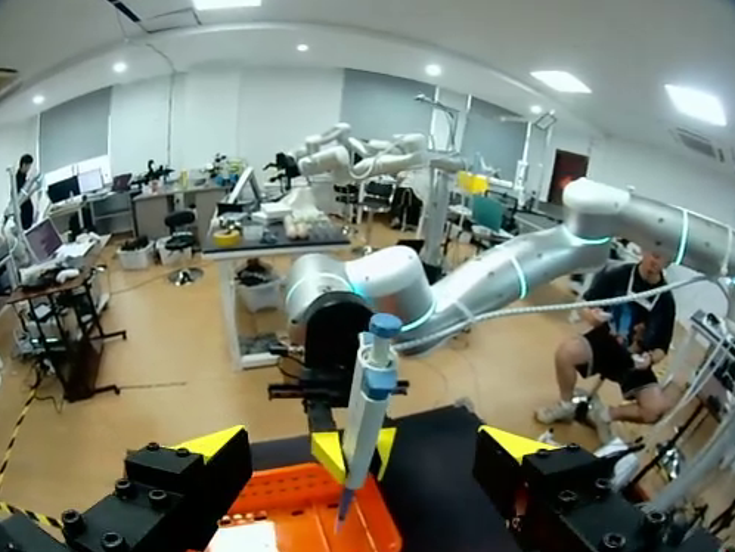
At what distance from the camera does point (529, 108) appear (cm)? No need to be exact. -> 457
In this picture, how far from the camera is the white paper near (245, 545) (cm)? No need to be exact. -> 29
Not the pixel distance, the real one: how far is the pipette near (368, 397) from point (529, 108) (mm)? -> 6165
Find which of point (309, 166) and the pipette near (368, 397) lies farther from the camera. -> point (309, 166)
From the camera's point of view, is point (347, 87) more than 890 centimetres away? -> No
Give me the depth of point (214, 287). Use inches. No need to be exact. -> 100
